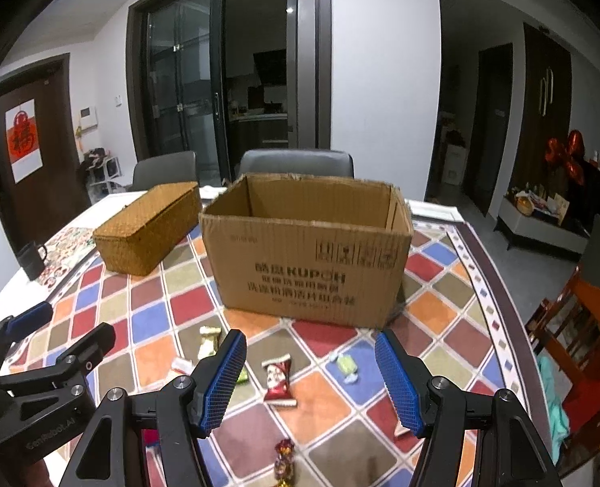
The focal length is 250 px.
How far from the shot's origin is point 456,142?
2.810 m

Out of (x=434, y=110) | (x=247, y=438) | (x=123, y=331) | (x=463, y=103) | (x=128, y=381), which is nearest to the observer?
(x=247, y=438)

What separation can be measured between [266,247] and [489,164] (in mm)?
3036

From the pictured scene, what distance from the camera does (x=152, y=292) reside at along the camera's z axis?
375 millimetres

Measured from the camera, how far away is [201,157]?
1705 millimetres

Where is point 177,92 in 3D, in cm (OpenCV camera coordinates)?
(-90.7, -113.2, 142.3)

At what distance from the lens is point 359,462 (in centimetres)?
16.2

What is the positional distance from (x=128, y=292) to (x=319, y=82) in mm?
1313

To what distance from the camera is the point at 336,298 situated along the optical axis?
0.920 ft

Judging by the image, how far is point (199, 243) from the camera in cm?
49.7

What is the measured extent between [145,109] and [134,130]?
7.56 inches

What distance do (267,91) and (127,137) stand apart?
92.72 inches

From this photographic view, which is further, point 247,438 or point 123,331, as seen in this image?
point 123,331

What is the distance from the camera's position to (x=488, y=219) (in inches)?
84.70

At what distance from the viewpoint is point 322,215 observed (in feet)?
1.261

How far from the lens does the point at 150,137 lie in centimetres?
165.4

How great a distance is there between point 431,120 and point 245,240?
1.339m

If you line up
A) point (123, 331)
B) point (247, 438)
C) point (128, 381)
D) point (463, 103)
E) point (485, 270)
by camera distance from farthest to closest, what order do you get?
point (463, 103)
point (485, 270)
point (123, 331)
point (128, 381)
point (247, 438)

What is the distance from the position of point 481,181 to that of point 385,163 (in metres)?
2.011

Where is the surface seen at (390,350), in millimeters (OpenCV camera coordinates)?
(36, 42, 87)

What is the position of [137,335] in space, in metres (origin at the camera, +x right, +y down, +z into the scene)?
(-0.246, 0.130, 0.296)

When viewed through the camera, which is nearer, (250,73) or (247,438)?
(247,438)

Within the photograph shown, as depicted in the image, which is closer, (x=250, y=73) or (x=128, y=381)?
(x=128, y=381)
